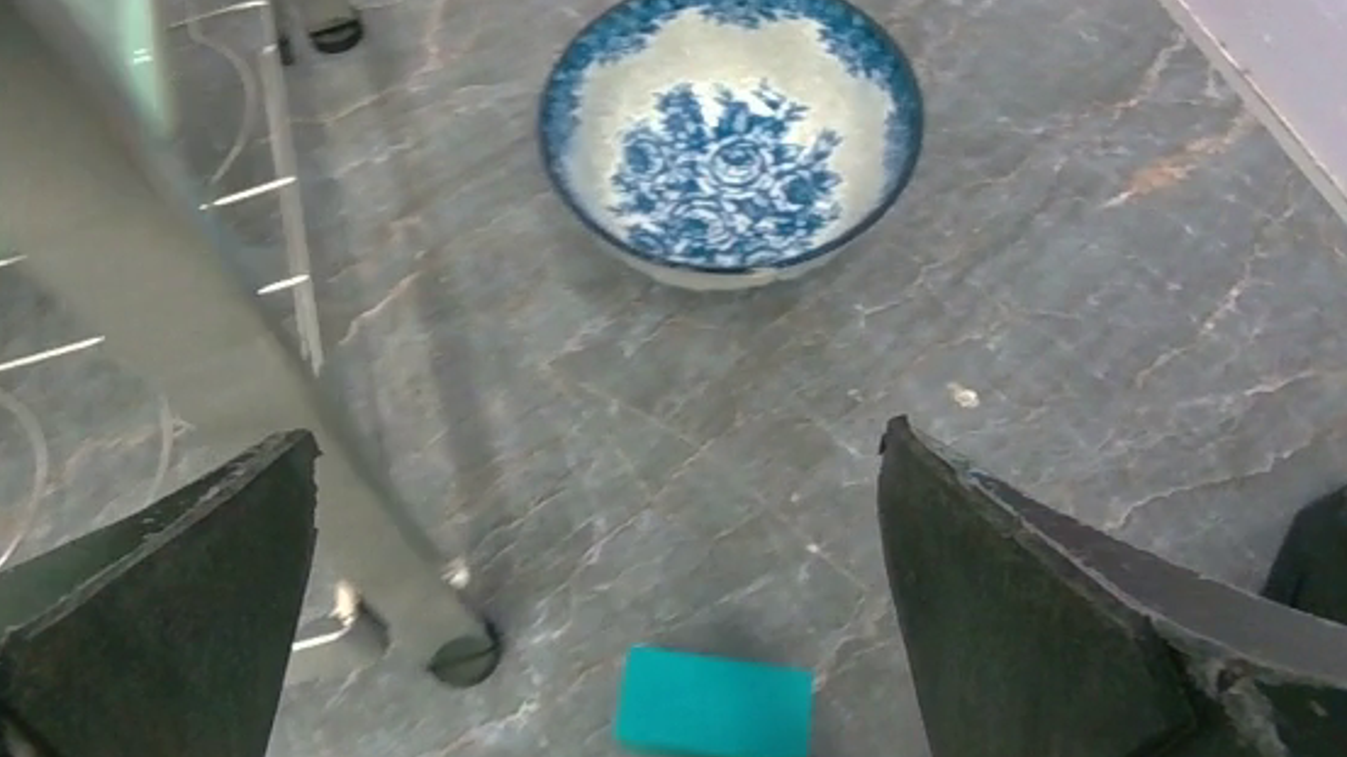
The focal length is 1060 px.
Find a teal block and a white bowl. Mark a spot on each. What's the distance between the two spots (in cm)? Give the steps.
Teal block: pixel (707, 709), depth ≈ 27.3 cm
White bowl: pixel (729, 105), depth ≈ 37.8 cm
Gap across the image ≈ 18.1 cm
Depth gap = 37.8 - 27.3 = 10.5 cm
Total distance = √(gap across the image² + depth gap²) = √(18.1² + 10.5²) = 20.9 cm
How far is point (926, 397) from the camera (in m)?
0.336
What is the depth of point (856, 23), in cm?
34.0
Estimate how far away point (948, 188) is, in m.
0.373
